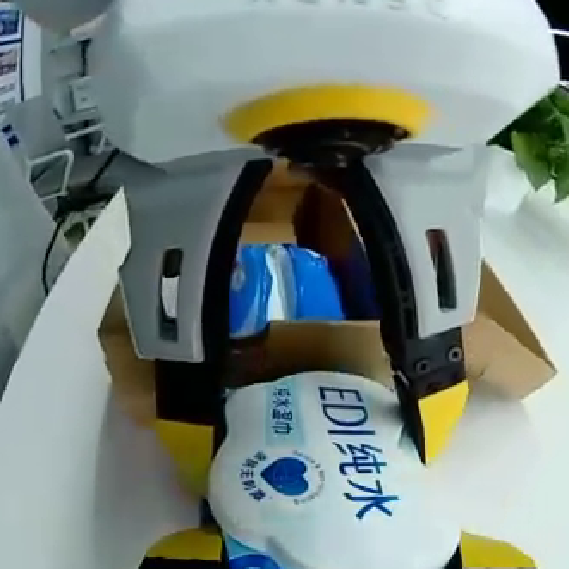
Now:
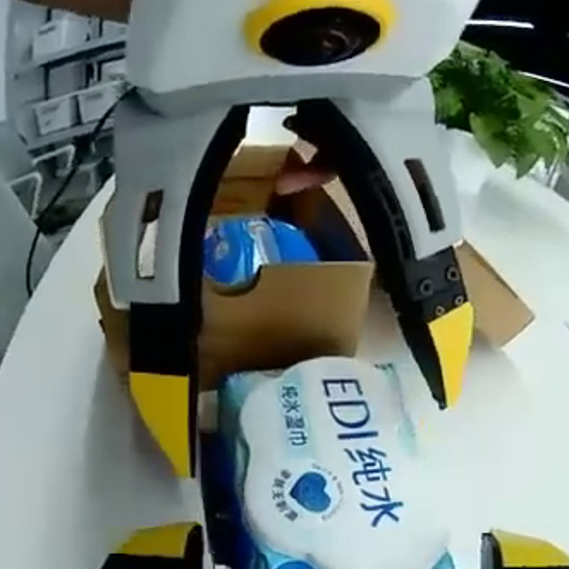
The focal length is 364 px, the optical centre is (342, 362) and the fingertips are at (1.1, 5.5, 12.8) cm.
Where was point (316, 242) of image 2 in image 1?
[338, 274]
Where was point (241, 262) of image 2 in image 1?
[256, 300]
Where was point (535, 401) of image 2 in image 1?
[545, 458]
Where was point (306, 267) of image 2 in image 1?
[316, 324]
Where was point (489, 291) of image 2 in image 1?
[508, 352]
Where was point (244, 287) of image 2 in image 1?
[255, 338]
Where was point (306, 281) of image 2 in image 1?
[315, 335]
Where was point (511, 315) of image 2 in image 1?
[532, 372]
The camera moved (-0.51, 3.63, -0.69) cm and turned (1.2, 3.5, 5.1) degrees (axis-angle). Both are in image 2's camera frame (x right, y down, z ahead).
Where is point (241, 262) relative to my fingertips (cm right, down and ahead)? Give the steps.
In image 1: (256, 300)
Lens distortion: too large to triangulate
Depth by eye ~ 22.8 cm
Right of the camera ~ -6.7 cm
Down from the camera ~ -6.7 cm
From the fingertips = (right, down, depth) - fingertips = (-6.7, -6.7, 22.8) - (1.1, 5.5, 12.8) = (-7.8, -12.2, 10.0) cm
Between the fingers? no
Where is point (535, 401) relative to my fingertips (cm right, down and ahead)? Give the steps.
In image 1: (545, 458)
Lens distortion: too large to triangulate
Depth by eye ~ 26.5 cm
Right of the camera ~ 15.7 cm
Down from the camera ~ 3.1 cm
From the fingertips = (right, down, depth) - fingertips = (15.7, 3.1, 26.5) - (1.1, 5.5, 12.8) = (14.6, -2.4, 13.7) cm
Between the fingers? no
